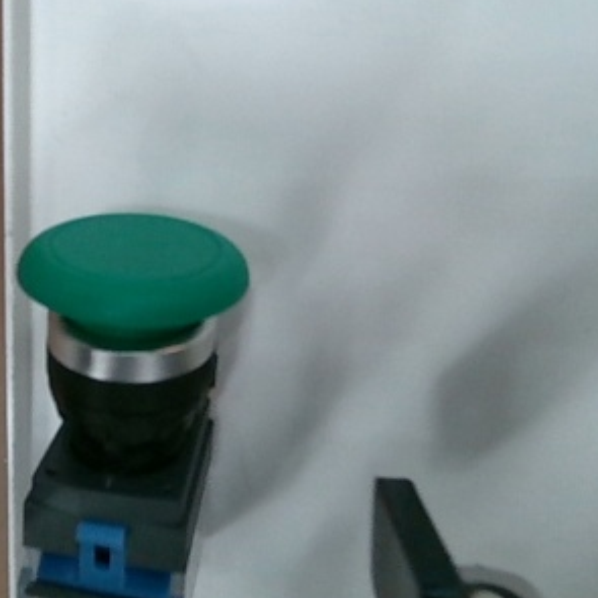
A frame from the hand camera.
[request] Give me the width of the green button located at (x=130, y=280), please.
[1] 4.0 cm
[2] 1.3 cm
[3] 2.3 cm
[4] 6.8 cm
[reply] 1
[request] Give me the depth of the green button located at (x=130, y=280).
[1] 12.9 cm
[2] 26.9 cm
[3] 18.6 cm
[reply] 1
